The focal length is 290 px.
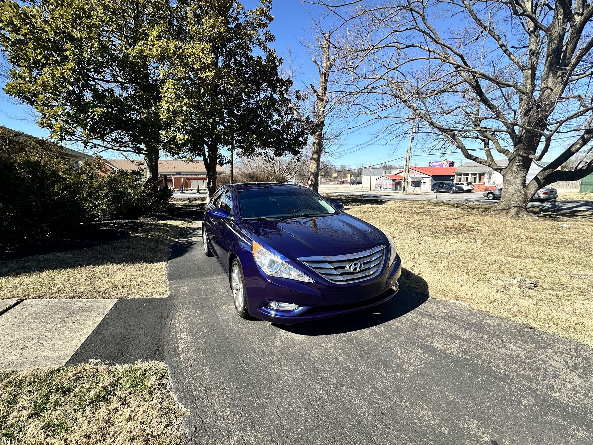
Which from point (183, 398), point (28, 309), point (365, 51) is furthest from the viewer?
point (365, 51)

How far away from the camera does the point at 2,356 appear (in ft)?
7.97

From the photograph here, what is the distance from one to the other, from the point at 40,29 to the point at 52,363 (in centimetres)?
1036

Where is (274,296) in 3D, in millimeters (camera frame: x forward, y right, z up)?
(2641, -200, -681)

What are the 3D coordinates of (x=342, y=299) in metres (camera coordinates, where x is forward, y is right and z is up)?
(2.61, 0.42, -0.70)

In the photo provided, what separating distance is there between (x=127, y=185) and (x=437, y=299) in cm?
1056

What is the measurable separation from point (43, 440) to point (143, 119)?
9797mm

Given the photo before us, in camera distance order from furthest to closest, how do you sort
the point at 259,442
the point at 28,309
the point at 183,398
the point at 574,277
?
1. the point at 574,277
2. the point at 28,309
3. the point at 183,398
4. the point at 259,442

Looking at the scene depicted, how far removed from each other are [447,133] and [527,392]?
10078 millimetres

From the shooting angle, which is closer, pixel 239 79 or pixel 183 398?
pixel 183 398

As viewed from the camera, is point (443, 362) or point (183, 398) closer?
point (183, 398)

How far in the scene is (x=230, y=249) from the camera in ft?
11.4

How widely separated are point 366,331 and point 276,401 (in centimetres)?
124

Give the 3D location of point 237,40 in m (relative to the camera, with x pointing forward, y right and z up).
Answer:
(11.23, -2.32, 7.12)

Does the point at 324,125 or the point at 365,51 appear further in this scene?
the point at 324,125

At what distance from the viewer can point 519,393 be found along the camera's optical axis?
210 centimetres

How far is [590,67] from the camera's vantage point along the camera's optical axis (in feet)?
24.3

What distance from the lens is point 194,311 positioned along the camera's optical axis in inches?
134

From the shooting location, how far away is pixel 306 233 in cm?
313

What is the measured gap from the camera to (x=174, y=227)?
9.28 metres

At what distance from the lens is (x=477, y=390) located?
83.8 inches

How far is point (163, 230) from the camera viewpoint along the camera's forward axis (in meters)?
8.45

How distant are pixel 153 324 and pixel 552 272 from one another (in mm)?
5880
